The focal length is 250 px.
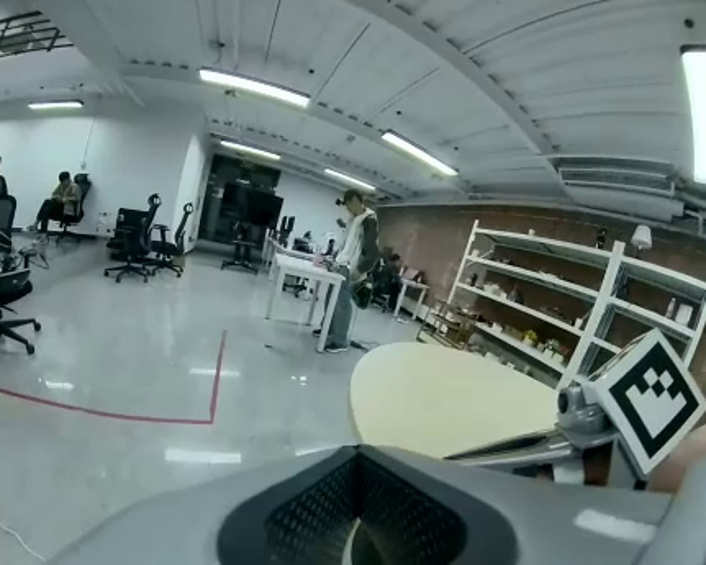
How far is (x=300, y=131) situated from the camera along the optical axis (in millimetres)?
4565

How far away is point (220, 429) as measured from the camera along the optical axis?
40.51 inches

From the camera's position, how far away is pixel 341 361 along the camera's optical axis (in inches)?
89.34

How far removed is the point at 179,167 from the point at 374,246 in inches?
153.79

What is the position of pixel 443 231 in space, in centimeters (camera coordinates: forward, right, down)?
(524.5, 192.1, -113.3)

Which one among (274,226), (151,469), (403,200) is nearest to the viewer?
(151,469)

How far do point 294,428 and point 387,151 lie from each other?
479.3cm

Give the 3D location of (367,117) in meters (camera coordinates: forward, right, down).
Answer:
(3.415, 0.210, -2.420)

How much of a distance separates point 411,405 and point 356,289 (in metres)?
2.078

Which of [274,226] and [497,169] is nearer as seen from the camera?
[497,169]

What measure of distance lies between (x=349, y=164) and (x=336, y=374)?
5195 mm

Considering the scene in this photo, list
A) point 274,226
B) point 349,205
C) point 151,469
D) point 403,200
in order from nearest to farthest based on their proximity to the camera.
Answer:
point 151,469 < point 349,205 < point 274,226 < point 403,200

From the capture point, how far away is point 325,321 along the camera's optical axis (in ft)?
7.480

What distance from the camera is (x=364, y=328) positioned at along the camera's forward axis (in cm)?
358.7

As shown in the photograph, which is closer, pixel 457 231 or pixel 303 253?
pixel 303 253

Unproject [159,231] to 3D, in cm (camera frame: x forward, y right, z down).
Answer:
(364.2, -323.7, -99.8)

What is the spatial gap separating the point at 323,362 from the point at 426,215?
4.864m

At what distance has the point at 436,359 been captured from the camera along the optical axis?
80.7 centimetres

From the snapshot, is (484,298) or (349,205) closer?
(349,205)

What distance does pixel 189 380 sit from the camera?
4.329ft

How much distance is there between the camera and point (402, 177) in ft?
18.731

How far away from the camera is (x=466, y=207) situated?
15.810 feet

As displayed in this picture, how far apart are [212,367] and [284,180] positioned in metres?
5.362
